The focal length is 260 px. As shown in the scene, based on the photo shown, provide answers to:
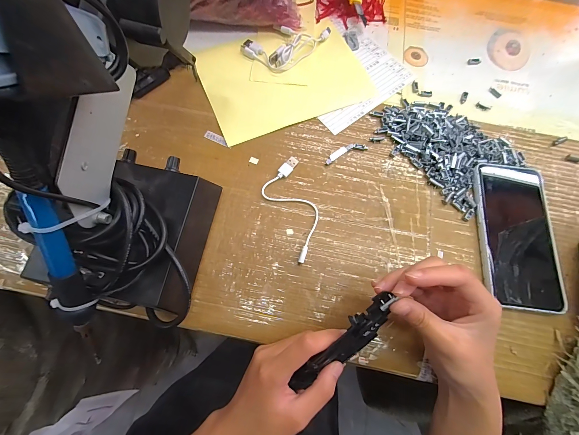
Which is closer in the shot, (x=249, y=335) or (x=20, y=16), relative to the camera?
(x=20, y=16)

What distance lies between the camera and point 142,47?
202 mm

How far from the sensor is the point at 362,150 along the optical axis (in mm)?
331

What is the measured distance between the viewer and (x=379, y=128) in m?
0.339

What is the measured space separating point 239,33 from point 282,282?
362mm

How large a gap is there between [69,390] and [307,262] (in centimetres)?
51.5

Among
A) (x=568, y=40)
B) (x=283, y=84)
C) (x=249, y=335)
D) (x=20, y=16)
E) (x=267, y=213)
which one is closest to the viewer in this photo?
(x=20, y=16)

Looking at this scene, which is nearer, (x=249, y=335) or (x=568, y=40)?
(x=249, y=335)

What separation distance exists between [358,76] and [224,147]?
212mm

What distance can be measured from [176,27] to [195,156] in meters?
0.146

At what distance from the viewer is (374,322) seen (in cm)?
21.5

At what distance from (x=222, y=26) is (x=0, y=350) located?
0.561 meters

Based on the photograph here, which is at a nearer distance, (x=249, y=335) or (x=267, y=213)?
(x=249, y=335)

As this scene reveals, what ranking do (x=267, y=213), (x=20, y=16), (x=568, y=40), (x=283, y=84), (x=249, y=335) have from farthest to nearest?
(x=568, y=40) > (x=283, y=84) > (x=267, y=213) > (x=249, y=335) > (x=20, y=16)

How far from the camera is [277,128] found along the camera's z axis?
0.338 meters

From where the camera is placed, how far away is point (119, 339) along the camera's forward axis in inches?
22.69

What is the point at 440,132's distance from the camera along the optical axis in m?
0.321

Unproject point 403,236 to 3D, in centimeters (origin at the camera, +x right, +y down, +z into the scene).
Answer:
(13.0, 2.1, 29.7)

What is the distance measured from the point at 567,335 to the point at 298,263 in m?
0.279

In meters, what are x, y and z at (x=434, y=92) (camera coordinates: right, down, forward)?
(0.199, -0.171, 0.360)

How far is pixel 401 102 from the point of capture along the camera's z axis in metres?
0.352

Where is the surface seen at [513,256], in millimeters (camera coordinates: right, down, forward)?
(330, 58, 386)

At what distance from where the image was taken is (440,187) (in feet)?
1.029
